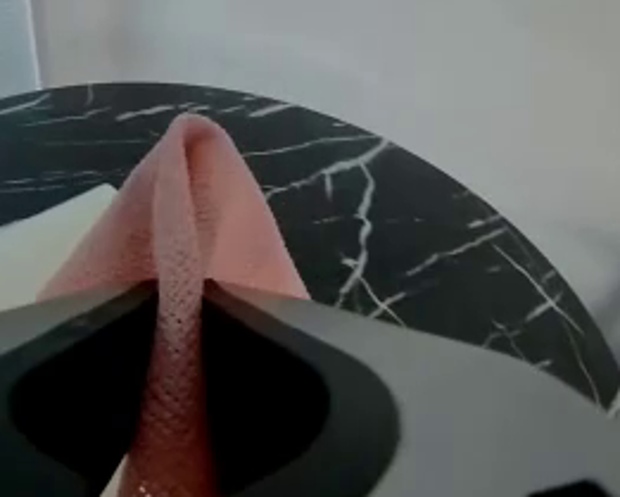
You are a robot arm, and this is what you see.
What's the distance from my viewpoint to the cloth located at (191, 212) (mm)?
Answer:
111 millimeters
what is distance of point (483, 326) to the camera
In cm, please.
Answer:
32.7 centimeters
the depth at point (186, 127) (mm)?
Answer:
123 millimeters
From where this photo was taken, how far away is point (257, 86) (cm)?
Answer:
81.4 centimeters
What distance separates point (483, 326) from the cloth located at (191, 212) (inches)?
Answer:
11.6 inches
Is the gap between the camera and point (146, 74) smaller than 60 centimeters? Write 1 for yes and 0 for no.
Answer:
0
